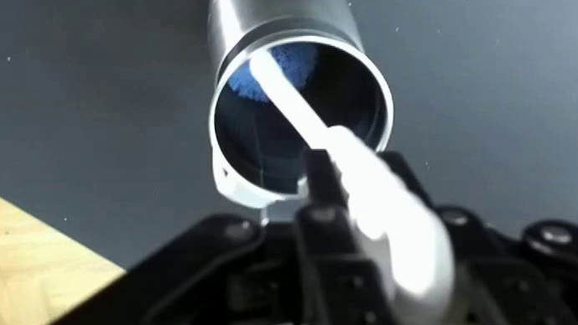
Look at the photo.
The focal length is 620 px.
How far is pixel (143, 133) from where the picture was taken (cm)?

53.8cm

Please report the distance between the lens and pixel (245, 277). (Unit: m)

0.117m

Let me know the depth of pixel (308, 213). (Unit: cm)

13.1cm

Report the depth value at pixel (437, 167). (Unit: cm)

58.6cm

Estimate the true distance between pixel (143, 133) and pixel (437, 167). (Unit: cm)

27.2cm

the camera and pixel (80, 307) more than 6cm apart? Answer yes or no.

Yes

